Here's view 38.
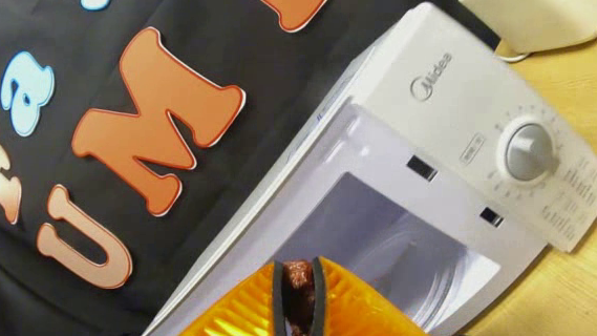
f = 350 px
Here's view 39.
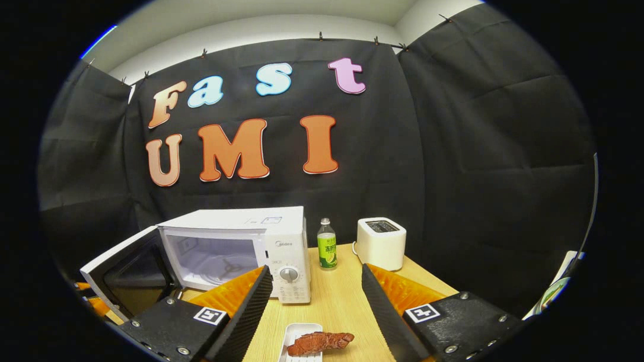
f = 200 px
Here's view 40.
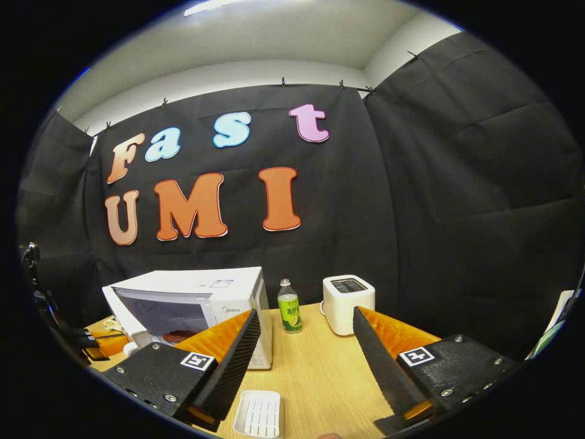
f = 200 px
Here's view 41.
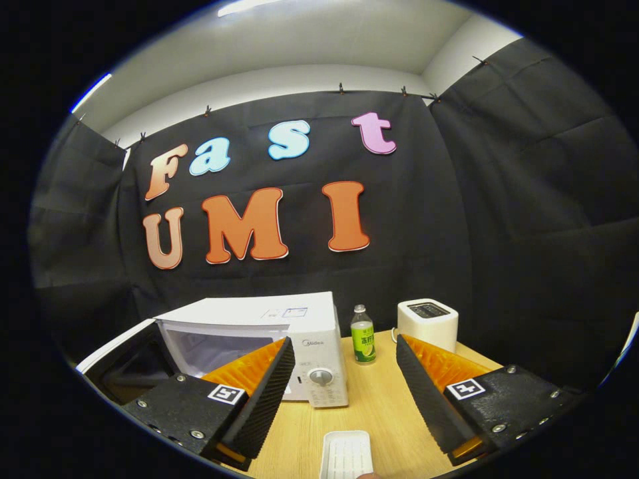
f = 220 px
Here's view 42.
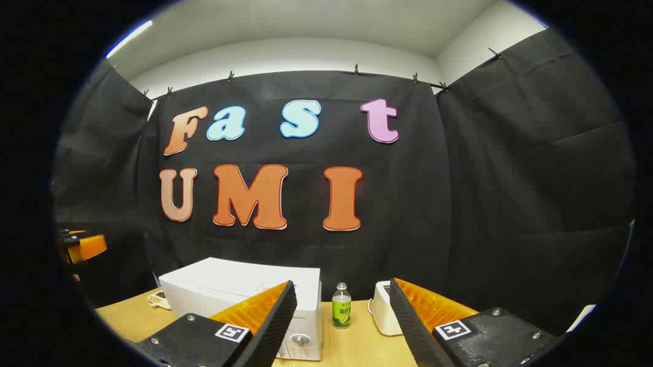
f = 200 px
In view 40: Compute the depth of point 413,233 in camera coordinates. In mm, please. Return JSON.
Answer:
{"estimate_mm": 781}
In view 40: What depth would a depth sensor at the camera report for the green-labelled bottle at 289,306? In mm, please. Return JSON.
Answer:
{"estimate_mm": 515}
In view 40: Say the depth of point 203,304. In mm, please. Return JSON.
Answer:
{"estimate_mm": 321}
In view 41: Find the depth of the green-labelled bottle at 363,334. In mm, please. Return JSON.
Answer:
{"estimate_mm": 495}
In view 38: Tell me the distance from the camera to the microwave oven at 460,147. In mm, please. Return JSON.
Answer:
{"estimate_mm": 178}
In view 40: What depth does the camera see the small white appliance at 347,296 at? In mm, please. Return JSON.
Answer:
{"estimate_mm": 449}
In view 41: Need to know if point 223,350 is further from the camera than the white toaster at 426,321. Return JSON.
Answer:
{"estimate": true}
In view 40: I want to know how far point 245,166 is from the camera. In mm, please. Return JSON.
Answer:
{"estimate_mm": 820}
